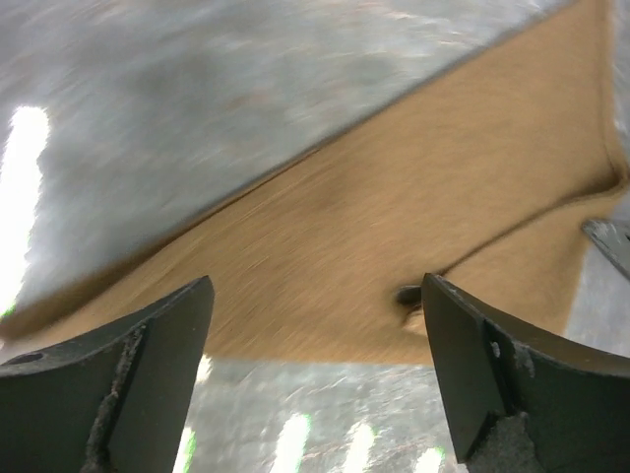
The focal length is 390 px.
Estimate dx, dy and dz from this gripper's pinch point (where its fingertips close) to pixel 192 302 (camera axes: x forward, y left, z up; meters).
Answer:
(-0.022, 0.041, -0.003)

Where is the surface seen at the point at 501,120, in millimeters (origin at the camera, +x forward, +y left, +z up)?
(289, -137, 89)

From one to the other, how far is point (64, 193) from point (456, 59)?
24.4 centimetres

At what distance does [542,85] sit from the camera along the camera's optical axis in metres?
0.302

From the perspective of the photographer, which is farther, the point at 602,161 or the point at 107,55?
the point at 602,161

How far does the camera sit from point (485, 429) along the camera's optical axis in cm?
9.3

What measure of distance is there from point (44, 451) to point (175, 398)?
50 mm

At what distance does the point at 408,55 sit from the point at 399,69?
0.011m

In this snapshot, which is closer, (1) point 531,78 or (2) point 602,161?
(1) point 531,78

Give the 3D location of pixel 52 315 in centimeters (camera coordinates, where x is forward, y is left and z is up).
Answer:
(18.0, 12.7, -3.7)

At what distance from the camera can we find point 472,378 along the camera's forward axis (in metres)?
0.102

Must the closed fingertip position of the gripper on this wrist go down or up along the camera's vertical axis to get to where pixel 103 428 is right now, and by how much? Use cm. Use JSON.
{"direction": "down", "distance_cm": 1.9}

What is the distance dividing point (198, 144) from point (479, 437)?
0.558 feet

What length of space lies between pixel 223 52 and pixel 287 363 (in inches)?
7.37

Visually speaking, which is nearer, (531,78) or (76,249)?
(76,249)

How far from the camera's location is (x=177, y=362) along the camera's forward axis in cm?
11.4

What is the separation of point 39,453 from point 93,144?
144 mm

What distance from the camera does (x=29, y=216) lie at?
16.6 cm

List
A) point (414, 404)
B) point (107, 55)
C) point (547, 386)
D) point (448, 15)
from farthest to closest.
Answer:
point (414, 404) > point (448, 15) > point (107, 55) > point (547, 386)

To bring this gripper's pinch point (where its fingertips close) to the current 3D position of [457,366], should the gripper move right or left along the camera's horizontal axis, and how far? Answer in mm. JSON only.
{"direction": "right", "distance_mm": 42}

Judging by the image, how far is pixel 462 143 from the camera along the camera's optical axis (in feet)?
0.907

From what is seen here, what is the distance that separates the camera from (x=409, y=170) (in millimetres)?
260

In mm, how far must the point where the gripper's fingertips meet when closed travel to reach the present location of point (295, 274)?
91

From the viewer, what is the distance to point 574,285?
406mm

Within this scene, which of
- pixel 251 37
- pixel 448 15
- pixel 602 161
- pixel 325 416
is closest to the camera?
pixel 251 37

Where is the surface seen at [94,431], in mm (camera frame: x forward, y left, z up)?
(73, 43, -37)

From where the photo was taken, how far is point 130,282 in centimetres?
19.1
